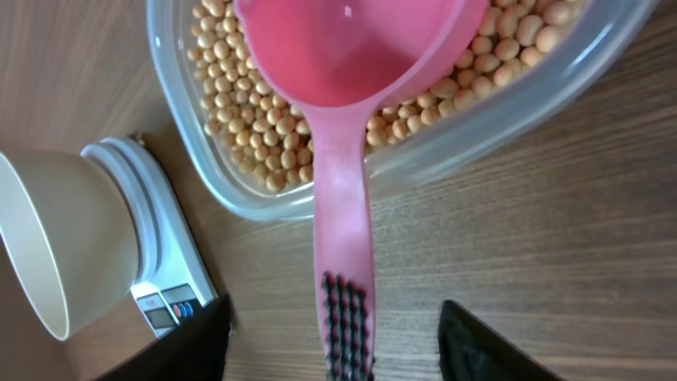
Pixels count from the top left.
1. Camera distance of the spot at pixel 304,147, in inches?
~5.6 in.
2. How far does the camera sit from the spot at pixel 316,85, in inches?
~4.5 in.
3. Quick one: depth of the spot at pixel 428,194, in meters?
~0.168 m.
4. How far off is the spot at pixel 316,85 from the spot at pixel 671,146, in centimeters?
~11.9 cm.
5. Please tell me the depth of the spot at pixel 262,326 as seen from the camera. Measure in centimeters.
~28.3 cm.
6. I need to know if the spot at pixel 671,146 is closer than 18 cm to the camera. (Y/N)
Y.
